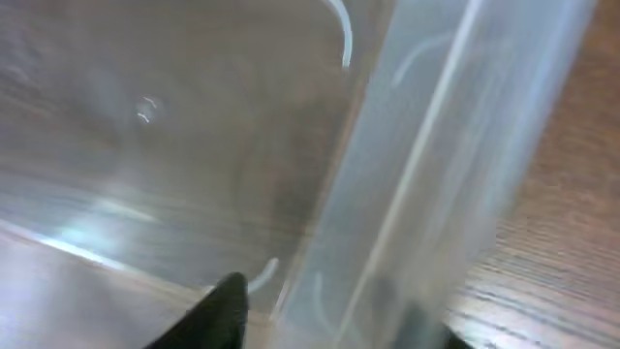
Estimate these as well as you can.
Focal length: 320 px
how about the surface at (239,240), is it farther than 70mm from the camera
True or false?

true

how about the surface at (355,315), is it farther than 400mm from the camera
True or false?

false

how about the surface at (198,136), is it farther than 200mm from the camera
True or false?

false

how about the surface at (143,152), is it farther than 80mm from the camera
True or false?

true

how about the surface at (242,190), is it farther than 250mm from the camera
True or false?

false

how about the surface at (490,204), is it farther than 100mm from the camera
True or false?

true

